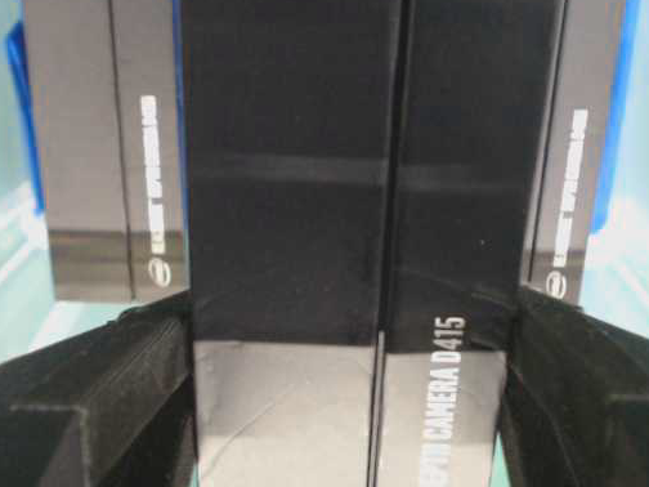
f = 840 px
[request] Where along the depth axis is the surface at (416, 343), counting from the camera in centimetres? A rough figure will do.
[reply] 13 cm
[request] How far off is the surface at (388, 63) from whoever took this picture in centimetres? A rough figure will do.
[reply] 11 cm
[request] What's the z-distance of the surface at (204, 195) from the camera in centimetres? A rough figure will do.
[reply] 12 cm
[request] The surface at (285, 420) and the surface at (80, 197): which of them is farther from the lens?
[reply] the surface at (80, 197)
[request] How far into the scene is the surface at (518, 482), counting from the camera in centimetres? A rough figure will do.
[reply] 13 cm
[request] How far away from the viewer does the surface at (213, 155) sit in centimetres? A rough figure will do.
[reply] 12 cm
